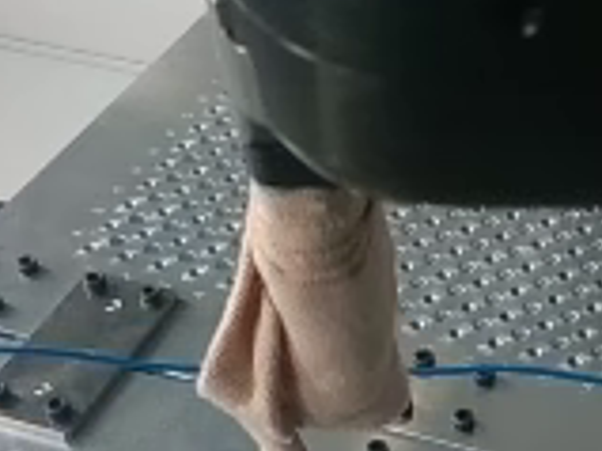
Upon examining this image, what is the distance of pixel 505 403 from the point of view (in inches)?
20.16

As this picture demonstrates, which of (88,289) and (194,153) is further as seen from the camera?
(194,153)

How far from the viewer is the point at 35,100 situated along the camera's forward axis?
2006mm

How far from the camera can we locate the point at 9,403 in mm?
533

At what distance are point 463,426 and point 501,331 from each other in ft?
0.221

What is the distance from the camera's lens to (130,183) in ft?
2.192

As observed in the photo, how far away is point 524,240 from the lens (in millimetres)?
606

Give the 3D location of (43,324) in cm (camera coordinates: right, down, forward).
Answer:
(-12.1, 4.8, 57.4)

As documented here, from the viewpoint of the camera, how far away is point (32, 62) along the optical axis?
6.886 feet

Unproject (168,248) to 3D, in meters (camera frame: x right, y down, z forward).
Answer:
(-0.068, 0.012, 0.621)

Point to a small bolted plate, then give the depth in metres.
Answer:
[77,324], 0.573 metres

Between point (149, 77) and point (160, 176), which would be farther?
point (149, 77)

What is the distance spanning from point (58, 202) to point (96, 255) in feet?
0.181

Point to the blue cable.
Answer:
(543,373)

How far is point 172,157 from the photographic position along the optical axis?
27.00 inches

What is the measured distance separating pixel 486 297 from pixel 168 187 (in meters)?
0.197

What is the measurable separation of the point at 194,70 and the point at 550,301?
0.993 feet

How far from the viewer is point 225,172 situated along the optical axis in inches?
26.46
